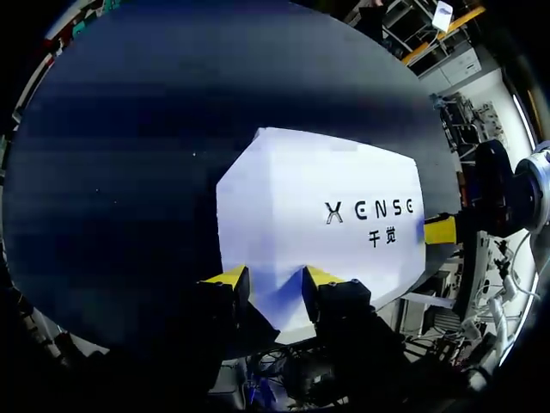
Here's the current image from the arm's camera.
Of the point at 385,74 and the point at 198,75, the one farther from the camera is the point at 385,74.
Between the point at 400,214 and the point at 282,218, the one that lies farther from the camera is the point at 400,214.
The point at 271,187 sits 0.11 m from the camera.
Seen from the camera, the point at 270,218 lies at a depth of 0.10 m.
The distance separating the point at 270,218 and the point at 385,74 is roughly 0.45 m.
